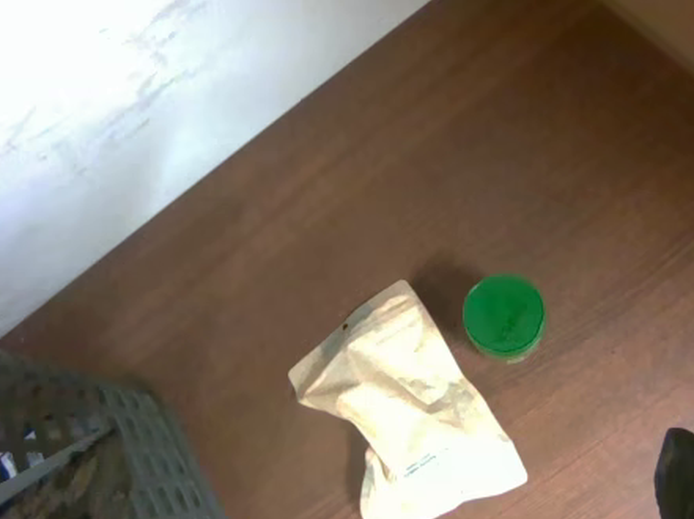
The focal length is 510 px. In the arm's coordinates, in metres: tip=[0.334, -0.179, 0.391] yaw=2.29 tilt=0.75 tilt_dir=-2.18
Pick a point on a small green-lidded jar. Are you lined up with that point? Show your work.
Small green-lidded jar: pixel (504, 307)
Spot straight below the gripper: (493, 432)
Error right in the image ≈ 0.017 m
Error up in the image ≈ 0.098 m
Image right, in the arm's axes = (cos(yaw), sin(yaw)) = (cos(2.29), sin(2.29)) = (-0.659, 0.752)
Image up, in the arm's axes = (-sin(yaw), cos(yaw)) = (-0.752, -0.659)
Move = error right × image right + error up × image up = 0.017 × (-0.659, 0.752) + 0.098 × (-0.752, -0.659) = (-0.085, -0.052) m
New position = tip + move = (0.334, -0.179) + (-0.085, -0.052) = (0.249, -0.231) m
Length of the move = √((-0.085)² + (-0.052)²) = 0.100 m
Lined up (within 0.02 m)? 0.100 ≥ 0.02, so no
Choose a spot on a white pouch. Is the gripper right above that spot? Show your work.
White pouch: pixel (378, 375)
Spot straight below the gripper: (493, 432)
Error right in the image ≈ -0.101 m
Error up in the image ≈ 0.050 m
Image right, in the arm's axes = (cos(yaw), sin(yaw)) = (cos(2.29), sin(2.29)) = (-0.659, 0.752)
Image up, in the arm's axes = (-sin(yaw), cos(yaw)) = (-0.752, -0.659)
Move = error right × image right + error up × image up = -0.101 × (-0.659, 0.752) + 0.050 × (-0.752, -0.659) = (0.029, -0.109) m
New position = tip + move = (0.334, -0.179) + (0.029, -0.109) = (0.363, -0.288) m
Length of the move = √(0.029² + (-0.109)²) = 0.113 m
Lined up (within 0.02 m)? 0.113 ≥ 0.02, so no
